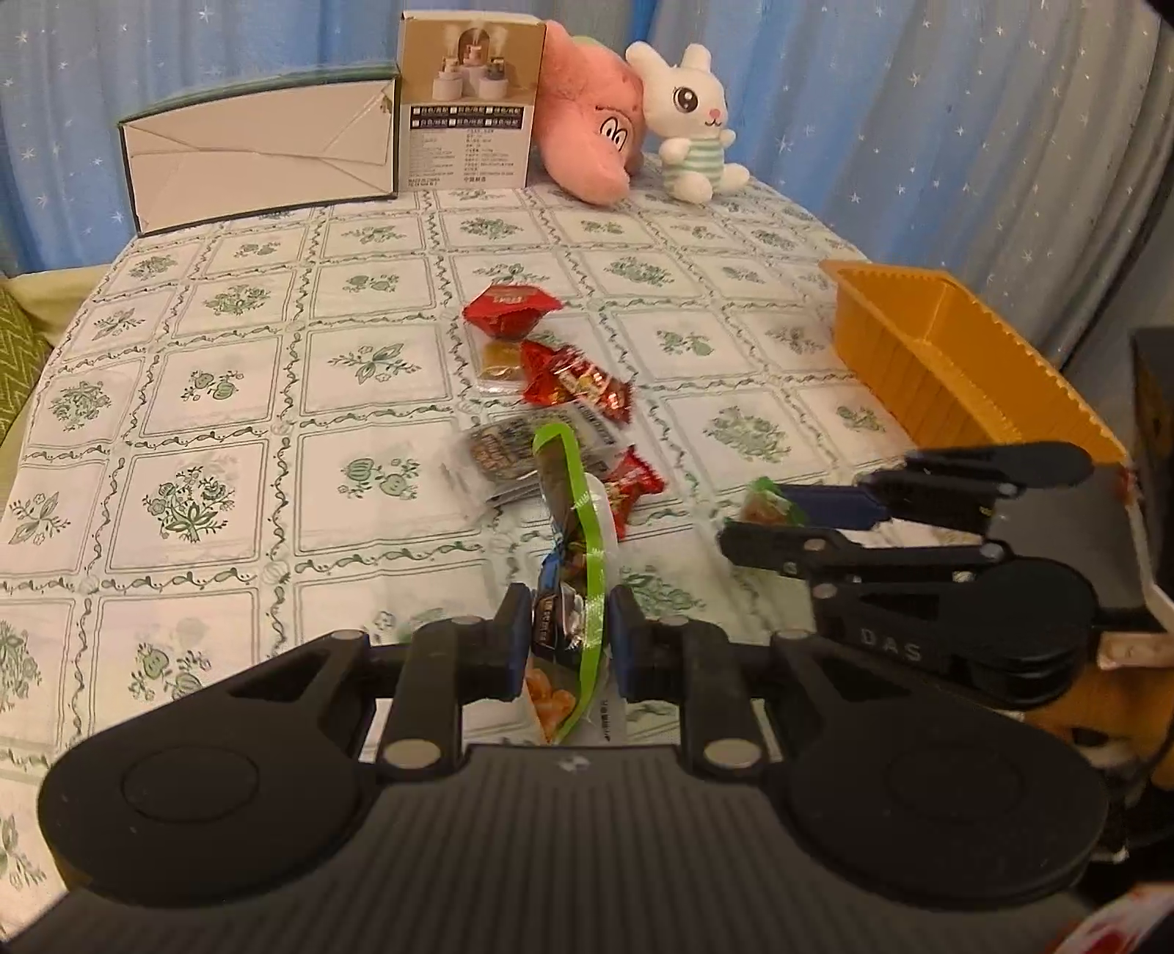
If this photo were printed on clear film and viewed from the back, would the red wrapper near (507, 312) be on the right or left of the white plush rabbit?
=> Right
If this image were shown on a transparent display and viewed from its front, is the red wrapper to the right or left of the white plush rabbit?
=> Left
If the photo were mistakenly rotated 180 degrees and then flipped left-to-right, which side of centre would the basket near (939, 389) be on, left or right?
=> Right
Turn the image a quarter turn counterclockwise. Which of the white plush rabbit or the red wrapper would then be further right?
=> The red wrapper
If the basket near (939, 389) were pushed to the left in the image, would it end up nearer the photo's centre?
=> Yes
